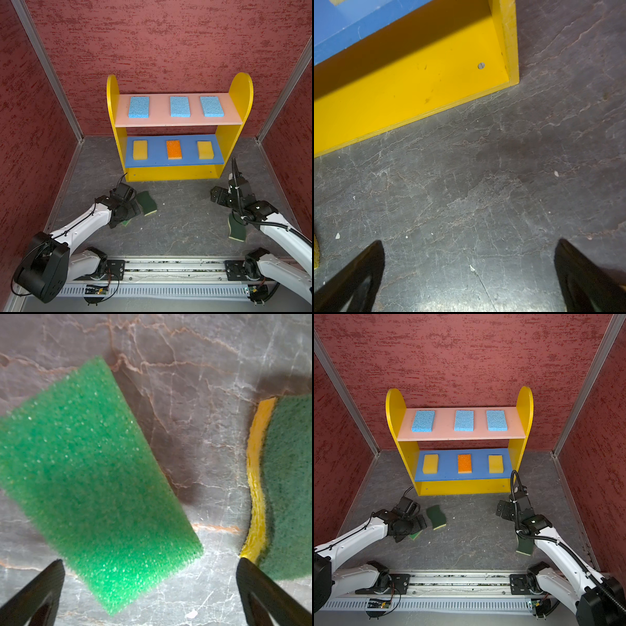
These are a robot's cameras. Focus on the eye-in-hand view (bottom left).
**Question:** In the end effector frame, what up/down move lines me up with the dark green sponge seen at (307, 487) (centimeters)?
**Answer:** up 3.1 cm

**Question:** Which way is the dark green sponge seen at (307, 487), left or right of the gripper jaws?
**Answer:** right

**Question:** Going 6 cm along the direction the fingers point: short of the dark green sponge seen at (307, 487) still?
**Answer:** nope

**Question:** Before grasping the bright green sponge seen at (81, 481), does the gripper need to go left?
**Answer:** yep

**Question:** How far forward is the bright green sponge seen at (81, 481), measured from the fingertips along where the gripper points (centimeters)?
**Answer:** around 1.1 cm

